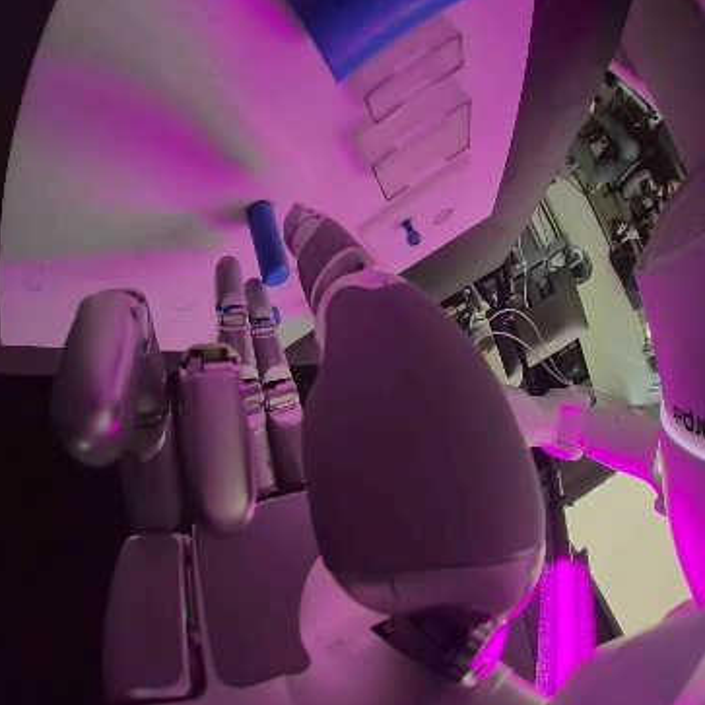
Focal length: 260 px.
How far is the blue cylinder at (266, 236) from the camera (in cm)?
13.8
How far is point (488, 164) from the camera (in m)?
0.197
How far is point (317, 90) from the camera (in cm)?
10.2
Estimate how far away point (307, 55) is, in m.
0.086
